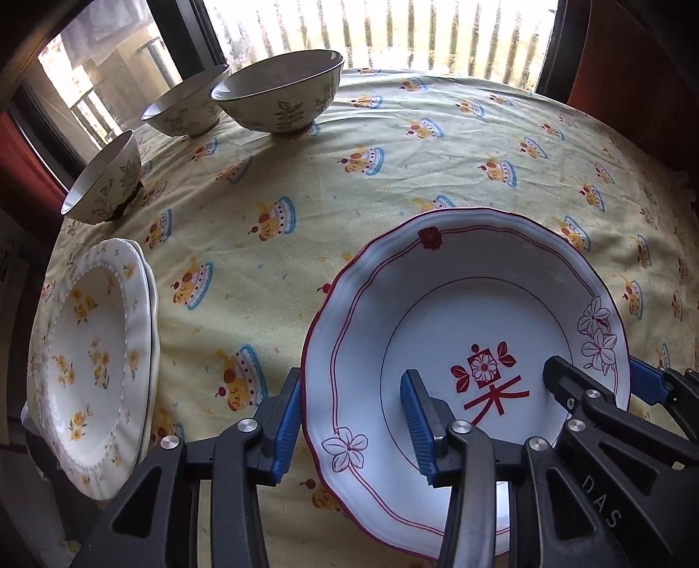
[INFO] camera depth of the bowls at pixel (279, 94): 14.9 cm
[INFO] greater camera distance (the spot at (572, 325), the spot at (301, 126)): The spot at (301, 126)
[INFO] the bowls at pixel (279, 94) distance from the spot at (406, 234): 14.9 cm
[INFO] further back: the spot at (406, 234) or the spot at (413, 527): The spot at (406, 234)
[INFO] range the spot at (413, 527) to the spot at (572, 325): 13.2 cm
